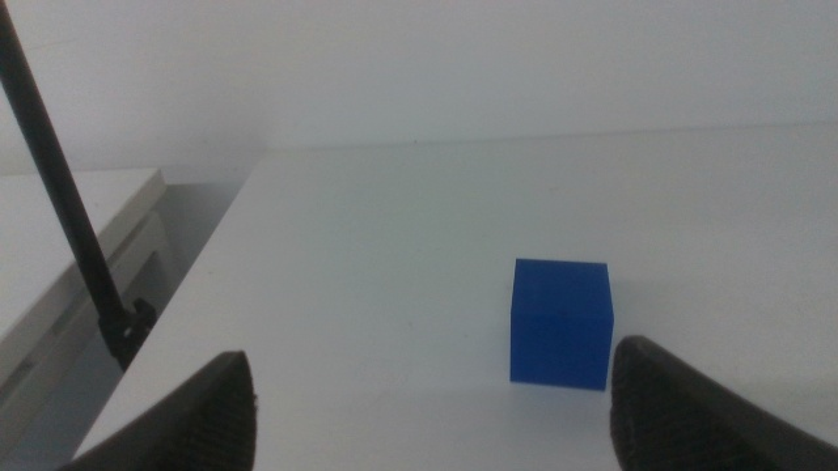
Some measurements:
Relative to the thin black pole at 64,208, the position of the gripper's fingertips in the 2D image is lower.
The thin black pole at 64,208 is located 39.2 centimeters from the end effector's fingertips.
